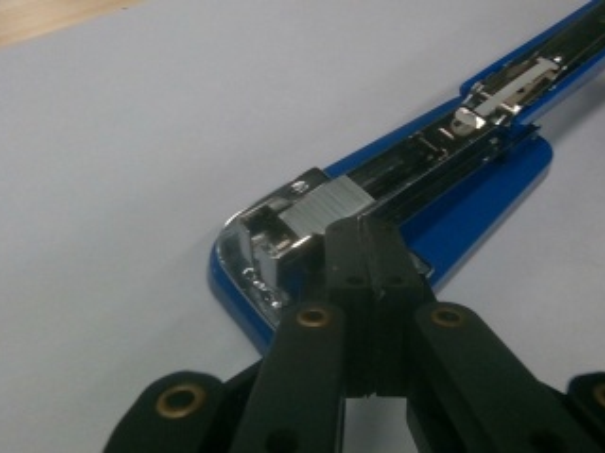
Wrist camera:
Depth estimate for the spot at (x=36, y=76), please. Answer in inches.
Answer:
Approx. 7.6 in
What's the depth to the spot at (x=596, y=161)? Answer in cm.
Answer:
Approx. 16.5 cm
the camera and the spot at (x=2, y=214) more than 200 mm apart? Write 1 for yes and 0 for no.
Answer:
0
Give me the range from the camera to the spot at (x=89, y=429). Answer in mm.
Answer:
Approx. 107 mm
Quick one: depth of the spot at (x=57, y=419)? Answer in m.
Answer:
Approx. 0.108 m
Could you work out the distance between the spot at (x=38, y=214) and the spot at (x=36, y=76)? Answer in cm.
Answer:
Approx. 8.4 cm
